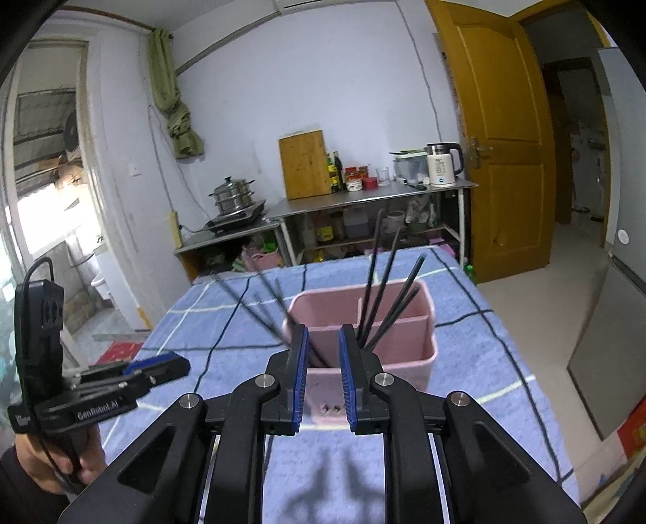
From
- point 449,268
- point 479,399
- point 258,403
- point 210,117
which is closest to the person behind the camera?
point 258,403

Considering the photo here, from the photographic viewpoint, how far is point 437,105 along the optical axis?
1.280 meters

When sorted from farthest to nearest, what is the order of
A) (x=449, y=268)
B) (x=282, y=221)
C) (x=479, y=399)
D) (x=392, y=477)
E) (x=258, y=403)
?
1. (x=282, y=221)
2. (x=449, y=268)
3. (x=479, y=399)
4. (x=258, y=403)
5. (x=392, y=477)

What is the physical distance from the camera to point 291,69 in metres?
1.262

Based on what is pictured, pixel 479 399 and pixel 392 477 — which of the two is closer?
pixel 392 477

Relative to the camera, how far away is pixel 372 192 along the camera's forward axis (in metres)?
1.363

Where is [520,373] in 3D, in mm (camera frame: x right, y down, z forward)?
(263, 135, 228)

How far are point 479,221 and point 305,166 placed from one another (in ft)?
3.819

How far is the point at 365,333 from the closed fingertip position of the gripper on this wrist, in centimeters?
11.7

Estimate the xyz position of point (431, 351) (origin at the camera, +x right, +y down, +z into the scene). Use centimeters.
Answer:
(10.6, 7.7, 21.3)

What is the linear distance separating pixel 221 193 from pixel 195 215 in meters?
0.405

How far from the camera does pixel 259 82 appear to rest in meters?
1.311

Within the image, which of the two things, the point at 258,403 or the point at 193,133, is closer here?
the point at 258,403

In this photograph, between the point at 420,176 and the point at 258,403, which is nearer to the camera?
the point at 258,403

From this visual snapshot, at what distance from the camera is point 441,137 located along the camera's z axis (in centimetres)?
138.5

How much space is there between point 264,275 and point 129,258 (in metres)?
1.007

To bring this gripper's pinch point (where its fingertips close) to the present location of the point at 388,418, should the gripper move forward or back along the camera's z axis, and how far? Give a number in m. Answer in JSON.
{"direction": "back", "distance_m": 0.066}

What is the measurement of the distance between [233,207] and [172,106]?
0.969m

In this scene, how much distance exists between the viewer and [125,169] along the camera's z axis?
0.983 metres

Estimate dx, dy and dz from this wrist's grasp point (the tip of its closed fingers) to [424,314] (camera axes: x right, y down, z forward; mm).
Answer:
(107, 8, 114)

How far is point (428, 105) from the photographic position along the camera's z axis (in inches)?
50.76

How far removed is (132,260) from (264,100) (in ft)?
4.322

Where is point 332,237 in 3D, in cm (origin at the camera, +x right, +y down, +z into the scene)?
(7.5, -22.6, 164.2)

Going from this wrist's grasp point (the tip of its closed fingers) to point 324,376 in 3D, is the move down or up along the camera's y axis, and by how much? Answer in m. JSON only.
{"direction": "down", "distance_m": 0.061}

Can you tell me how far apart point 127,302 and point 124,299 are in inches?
1.60

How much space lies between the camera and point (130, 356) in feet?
4.900

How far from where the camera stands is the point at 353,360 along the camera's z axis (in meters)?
0.090
